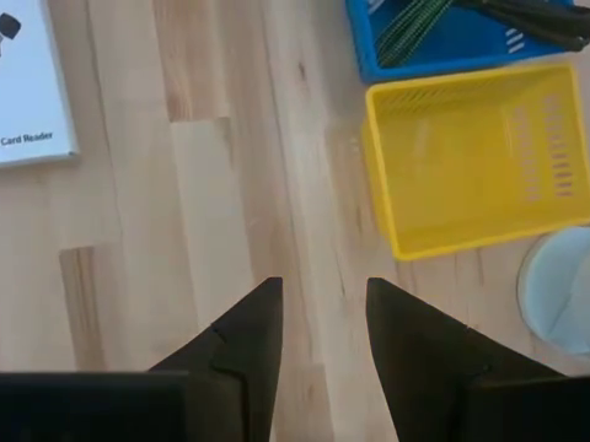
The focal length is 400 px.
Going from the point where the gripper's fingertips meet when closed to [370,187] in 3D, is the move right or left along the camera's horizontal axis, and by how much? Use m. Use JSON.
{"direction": "right", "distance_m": 0.049}

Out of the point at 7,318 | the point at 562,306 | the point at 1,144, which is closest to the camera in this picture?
the point at 1,144

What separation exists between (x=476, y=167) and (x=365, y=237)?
0.11 metres

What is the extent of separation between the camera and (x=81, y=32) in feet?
0.91

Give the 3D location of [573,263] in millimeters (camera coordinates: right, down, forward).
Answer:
(221, 34, 316)

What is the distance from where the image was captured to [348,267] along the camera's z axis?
309 mm

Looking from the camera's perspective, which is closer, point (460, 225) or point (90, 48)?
point (90, 48)

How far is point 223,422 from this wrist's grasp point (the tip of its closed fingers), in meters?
0.07

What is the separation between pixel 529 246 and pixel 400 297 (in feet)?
0.98

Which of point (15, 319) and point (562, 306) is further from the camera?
point (562, 306)

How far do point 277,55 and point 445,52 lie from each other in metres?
0.14

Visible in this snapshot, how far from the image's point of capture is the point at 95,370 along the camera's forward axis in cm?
27.8

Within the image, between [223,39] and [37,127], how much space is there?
0.462 ft

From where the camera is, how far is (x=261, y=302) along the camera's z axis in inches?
3.43

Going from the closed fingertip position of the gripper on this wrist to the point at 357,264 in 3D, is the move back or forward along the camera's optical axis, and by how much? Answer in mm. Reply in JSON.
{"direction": "forward", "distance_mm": 201}

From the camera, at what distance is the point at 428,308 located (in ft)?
0.28

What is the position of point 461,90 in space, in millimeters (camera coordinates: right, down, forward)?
(117, -92, 282)

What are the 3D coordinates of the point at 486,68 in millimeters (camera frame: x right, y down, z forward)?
(132, -105, 276)

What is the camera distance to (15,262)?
10.63 inches

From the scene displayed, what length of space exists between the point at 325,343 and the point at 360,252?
7.5 centimetres

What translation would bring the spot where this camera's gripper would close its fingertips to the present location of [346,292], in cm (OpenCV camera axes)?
(3.1, 3.6, 19.9)

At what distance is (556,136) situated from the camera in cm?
29.4

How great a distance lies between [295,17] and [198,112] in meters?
0.10

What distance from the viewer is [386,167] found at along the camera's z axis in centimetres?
31.3

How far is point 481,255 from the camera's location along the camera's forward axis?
328 millimetres

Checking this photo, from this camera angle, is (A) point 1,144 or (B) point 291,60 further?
(B) point 291,60

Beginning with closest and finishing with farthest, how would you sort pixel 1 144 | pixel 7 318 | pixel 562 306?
pixel 1 144
pixel 7 318
pixel 562 306
